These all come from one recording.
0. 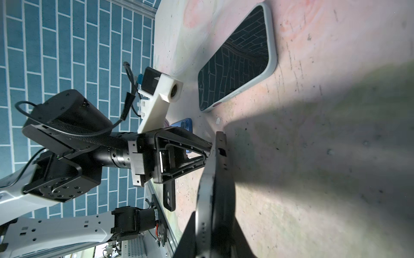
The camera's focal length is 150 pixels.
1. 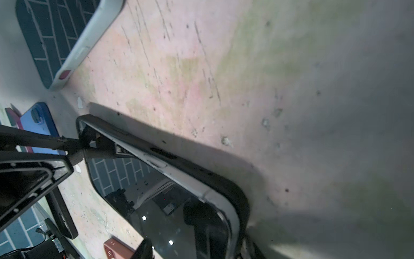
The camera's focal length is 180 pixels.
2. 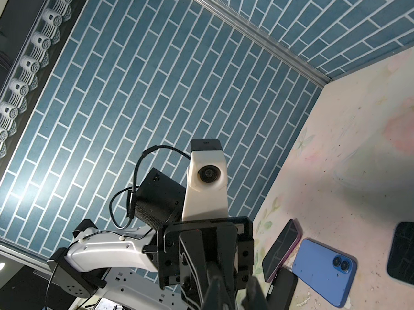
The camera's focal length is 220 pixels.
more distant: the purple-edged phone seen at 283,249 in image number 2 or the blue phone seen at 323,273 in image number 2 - the purple-edged phone
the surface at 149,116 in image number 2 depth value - 0.80m
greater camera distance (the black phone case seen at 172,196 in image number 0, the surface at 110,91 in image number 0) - the surface at 110,91 in image number 0
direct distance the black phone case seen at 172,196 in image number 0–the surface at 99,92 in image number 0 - 0.56m
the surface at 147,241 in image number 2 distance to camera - 0.34m
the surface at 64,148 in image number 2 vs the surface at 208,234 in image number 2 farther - the surface at 64,148 in image number 2
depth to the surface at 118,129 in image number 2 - 0.81m
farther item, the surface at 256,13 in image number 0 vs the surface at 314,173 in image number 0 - the surface at 256,13 in image number 0
